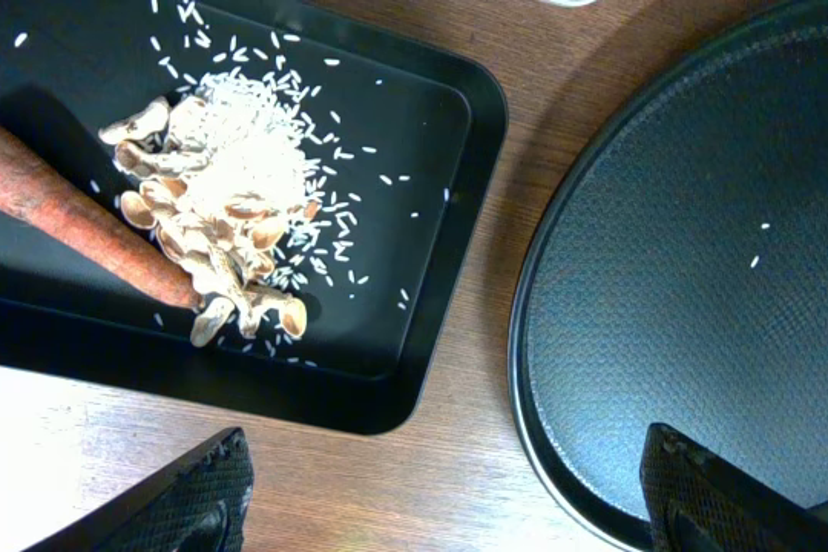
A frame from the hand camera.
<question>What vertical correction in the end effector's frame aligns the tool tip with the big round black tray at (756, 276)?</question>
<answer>Down by 0.057 m.</answer>
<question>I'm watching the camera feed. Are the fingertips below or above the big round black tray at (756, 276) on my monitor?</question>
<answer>Below.</answer>
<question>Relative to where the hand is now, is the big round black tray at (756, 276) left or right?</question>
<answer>Right.</answer>
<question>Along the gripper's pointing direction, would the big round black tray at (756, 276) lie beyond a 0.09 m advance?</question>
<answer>Yes.</answer>
